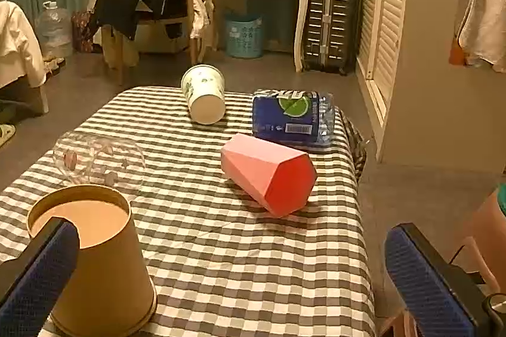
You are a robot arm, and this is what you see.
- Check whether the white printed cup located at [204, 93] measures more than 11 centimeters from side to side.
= no
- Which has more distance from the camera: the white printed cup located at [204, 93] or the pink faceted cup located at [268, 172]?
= white printed cup
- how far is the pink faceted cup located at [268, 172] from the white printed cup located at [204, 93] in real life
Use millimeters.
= 227
